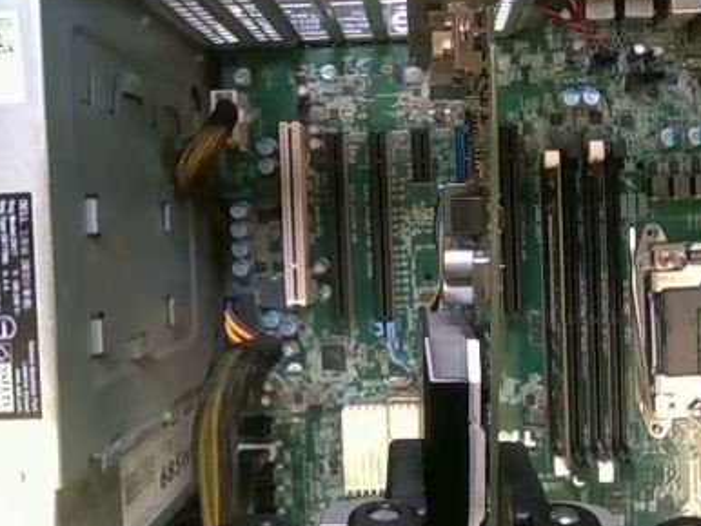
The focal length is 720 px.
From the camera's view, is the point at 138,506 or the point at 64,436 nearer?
the point at 64,436

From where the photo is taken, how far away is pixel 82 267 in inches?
9.05

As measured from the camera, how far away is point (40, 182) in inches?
8.24

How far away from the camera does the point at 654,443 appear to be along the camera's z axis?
1.098 ft

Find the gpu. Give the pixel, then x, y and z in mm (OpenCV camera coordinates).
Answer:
[453,385], at (19, 23, 134)

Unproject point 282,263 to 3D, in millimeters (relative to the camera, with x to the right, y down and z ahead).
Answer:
(-32, 0, 347)

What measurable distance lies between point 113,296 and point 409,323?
0.476 feet

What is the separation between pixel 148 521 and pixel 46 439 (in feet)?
0.261

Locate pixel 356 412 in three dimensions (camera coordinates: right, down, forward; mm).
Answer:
(3, 71, 345)

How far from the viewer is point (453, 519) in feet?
0.437

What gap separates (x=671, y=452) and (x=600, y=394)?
0.146ft

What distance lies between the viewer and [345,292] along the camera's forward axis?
0.339 meters

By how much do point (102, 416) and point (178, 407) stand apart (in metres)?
0.069

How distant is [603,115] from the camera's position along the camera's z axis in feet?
1.077

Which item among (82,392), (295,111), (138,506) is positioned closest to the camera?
(82,392)

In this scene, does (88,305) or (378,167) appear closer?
(88,305)

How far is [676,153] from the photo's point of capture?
325mm

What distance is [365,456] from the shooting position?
0.345 m
